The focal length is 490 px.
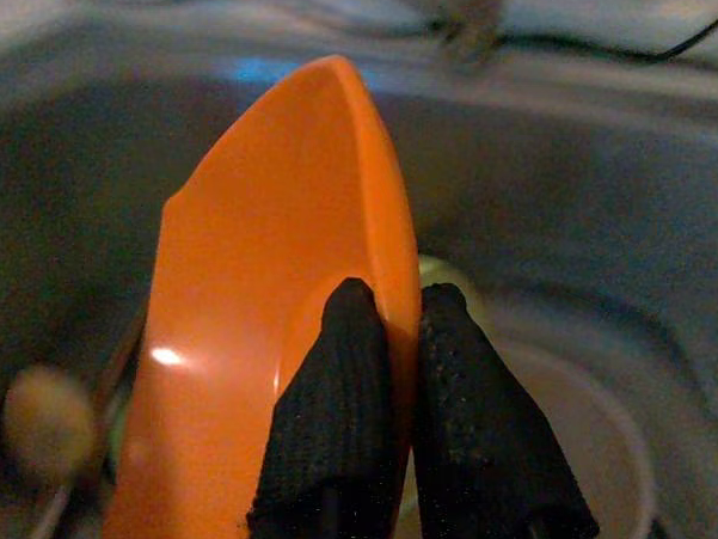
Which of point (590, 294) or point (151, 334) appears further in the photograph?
point (590, 294)

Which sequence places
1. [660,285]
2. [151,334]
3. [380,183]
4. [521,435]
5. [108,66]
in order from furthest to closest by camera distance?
[660,285]
[108,66]
[151,334]
[380,183]
[521,435]

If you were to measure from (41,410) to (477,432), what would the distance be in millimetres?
266

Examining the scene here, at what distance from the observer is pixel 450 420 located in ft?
0.21

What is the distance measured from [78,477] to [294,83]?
0.788 feet

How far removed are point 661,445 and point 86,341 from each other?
0.38m

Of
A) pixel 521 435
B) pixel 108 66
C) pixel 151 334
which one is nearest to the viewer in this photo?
pixel 521 435

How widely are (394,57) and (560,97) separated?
0.11m

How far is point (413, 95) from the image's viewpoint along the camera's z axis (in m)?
0.30

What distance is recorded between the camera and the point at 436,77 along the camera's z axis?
30.2cm

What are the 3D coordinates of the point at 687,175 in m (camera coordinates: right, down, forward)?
(0.202, -0.058, 0.292)

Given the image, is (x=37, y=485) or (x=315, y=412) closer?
(x=315, y=412)

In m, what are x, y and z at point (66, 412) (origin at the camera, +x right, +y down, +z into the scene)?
(-0.157, 0.077, 0.254)

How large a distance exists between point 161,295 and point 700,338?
0.34 meters

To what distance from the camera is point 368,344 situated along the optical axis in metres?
0.07

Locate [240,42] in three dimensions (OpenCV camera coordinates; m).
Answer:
(-0.078, -0.148, 0.311)

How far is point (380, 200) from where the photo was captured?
0.09m

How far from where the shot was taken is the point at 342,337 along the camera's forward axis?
7.2 centimetres

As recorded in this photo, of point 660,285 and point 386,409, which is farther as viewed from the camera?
point 660,285

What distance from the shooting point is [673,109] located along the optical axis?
296 mm

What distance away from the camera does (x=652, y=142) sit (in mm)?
290

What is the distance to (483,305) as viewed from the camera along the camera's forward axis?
0.37 meters

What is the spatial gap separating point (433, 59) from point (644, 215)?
174 millimetres
